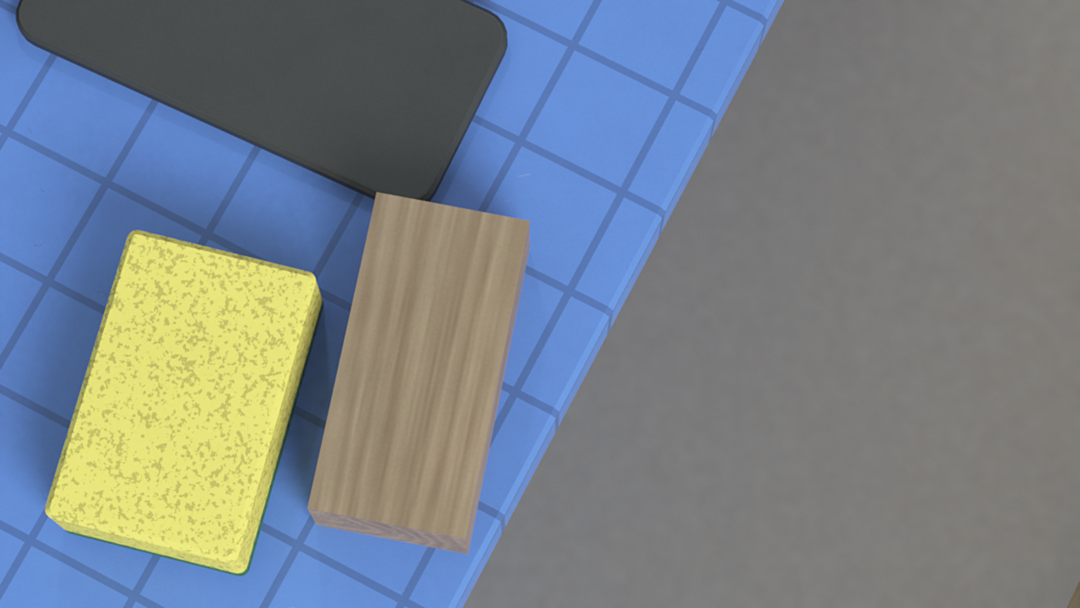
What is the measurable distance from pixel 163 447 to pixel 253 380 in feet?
0.116

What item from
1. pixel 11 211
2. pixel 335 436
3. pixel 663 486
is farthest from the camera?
pixel 663 486

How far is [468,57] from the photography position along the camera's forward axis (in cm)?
82.4

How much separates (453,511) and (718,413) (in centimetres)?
98.4

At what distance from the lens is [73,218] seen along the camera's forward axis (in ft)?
2.682

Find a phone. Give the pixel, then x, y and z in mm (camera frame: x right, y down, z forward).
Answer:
(298, 74), at (-82, -78, 822)

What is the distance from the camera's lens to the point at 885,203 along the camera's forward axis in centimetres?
177.0

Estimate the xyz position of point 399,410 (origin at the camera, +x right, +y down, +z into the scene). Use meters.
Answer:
(-0.045, 0.034, 0.768)

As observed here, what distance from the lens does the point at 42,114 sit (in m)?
0.826

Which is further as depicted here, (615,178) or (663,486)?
(663,486)

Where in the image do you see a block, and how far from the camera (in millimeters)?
(420, 373), 770 millimeters

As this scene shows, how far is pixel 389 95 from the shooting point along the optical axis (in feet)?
2.691

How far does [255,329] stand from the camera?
2.534 ft

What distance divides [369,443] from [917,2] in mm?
1130

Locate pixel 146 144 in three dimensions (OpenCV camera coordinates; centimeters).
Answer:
(-13.4, -5.4, 82.4)

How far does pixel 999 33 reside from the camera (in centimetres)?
180.3

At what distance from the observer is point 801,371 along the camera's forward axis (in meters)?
1.739

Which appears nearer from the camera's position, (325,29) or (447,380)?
(447,380)

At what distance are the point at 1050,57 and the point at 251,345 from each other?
1148 mm
